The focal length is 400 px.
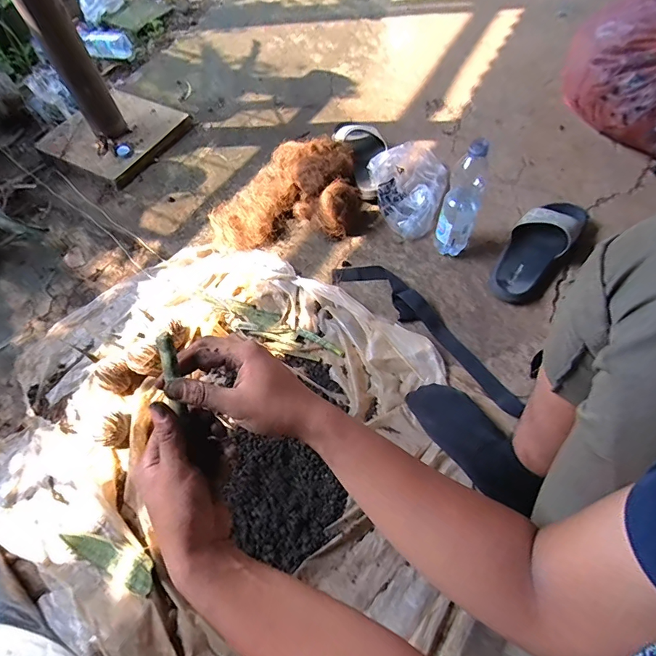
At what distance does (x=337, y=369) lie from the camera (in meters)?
0.739

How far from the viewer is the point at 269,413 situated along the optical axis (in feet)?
1.150

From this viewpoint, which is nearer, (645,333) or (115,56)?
(645,333)

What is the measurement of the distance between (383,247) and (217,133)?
62.1 cm

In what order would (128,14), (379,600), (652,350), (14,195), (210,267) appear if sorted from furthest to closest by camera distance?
1. (128,14)
2. (14,195)
3. (210,267)
4. (379,600)
5. (652,350)

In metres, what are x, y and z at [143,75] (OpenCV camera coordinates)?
(-0.602, -0.825, 1.317)

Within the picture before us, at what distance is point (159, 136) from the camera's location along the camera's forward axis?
1106 millimetres

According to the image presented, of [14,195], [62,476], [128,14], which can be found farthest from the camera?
[128,14]

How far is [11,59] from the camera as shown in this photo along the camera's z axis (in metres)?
1.341

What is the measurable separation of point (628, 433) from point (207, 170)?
105.2 cm

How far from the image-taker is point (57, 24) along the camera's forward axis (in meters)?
0.859

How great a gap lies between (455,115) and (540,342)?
28.48 inches

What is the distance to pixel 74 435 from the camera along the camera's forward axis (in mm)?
714

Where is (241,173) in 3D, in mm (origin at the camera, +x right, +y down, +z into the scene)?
(-218, -390, 1017)

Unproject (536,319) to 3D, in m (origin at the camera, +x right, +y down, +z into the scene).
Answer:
(0.408, -0.016, 0.791)

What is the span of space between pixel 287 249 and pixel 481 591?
0.722 m

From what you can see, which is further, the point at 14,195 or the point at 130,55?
the point at 130,55

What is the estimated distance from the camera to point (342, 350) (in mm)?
755

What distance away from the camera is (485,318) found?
0.791m

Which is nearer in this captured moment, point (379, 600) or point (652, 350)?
point (652, 350)

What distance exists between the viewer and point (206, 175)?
41.10 inches

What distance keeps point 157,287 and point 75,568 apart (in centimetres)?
51.6

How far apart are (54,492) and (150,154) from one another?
2.755ft
